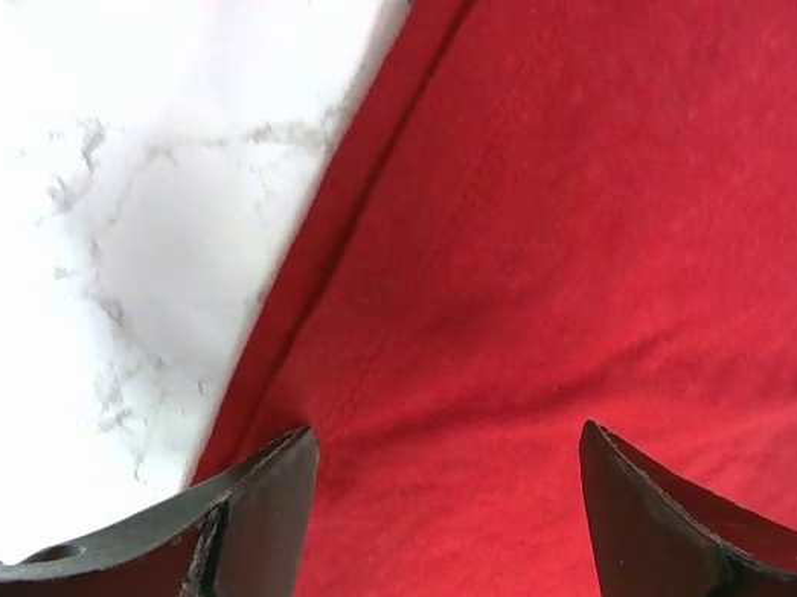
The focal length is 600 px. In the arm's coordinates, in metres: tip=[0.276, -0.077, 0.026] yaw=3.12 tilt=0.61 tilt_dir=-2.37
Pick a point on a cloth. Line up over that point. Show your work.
Cloth: at (640, 217)
Going straight down, the gripper lands at: (416, 410)
Gap right in the image ≈ 0.069 m
Gap up in the image ≈ 0.048 m
Image right, in the arm's axes = (cos(yaw), sin(yaw)) = (cos(3.12), sin(3.12)) = (-1.000, 0.022)
Image up, in the arm's axes = (-sin(yaw), cos(yaw)) = (-0.022, -1.000)
Move = gap right × image right + gap up × image up = 0.069 × (-1.000, 0.022) + 0.048 × (-0.022, -1.000) = (-0.070, -0.046) m
Target = tip + move = (0.276, -0.077) + (-0.070, -0.046) = (0.206, -0.123) m
Distance to move = √((-0.070)² + (-0.046)²) = 0.084 m
Lined up to begin with (within 0.02 m)? 0.084 ≥ 0.02, so no
